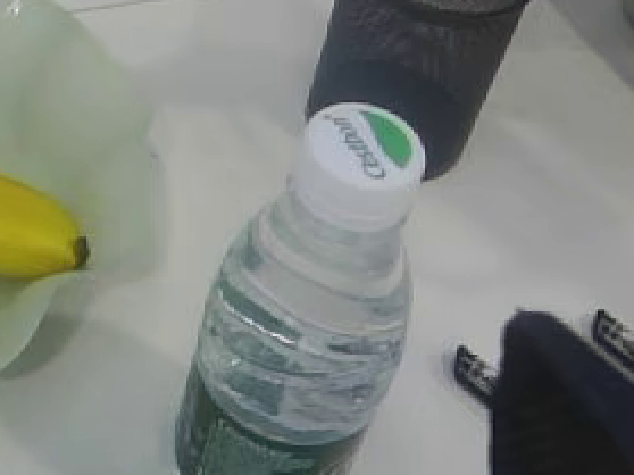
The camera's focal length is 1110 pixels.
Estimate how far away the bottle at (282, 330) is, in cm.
31.6
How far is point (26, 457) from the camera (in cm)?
39.5
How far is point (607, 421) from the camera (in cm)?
9.3
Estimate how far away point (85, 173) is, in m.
0.454
